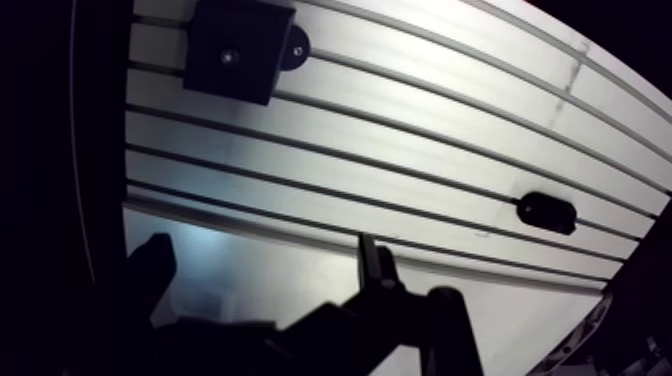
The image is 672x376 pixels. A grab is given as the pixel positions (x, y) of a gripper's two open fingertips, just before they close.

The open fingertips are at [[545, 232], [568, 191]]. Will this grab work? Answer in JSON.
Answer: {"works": true}

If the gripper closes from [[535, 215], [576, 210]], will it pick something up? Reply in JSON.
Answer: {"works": false, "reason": "slips"}

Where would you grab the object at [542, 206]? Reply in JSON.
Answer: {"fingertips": [[537, 231], [562, 192]]}

